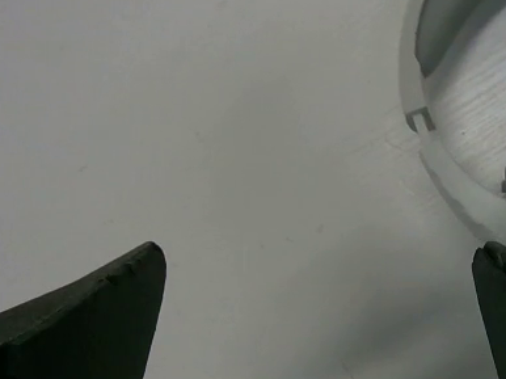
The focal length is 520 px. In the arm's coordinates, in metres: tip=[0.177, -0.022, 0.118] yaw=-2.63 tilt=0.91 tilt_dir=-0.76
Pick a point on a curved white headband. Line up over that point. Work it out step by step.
Curved white headband: pixel (421, 36)
Where the gripper would land: (410, 215)
Offset right in the image ≈ 0.013 m
Offset up in the image ≈ 0.085 m
Image right, in the arm's axes = (cos(yaw), sin(yaw)) = (cos(-2.63), sin(-2.63)) = (-0.872, -0.490)
Image up, in the arm's axes = (-sin(yaw), cos(yaw)) = (0.490, -0.872)
Move = offset right × image right + offset up × image up = 0.013 × (-0.872, -0.490) + 0.085 × (0.490, -0.872) = (0.030, -0.080) m
New position = tip + move = (0.177, -0.022) + (0.030, -0.080) = (0.207, -0.102) m
Distance to move = √(0.030² + (-0.080)²) = 0.085 m
Lined up before moving (within 0.02 m)? 0.085 ≥ 0.02, so no
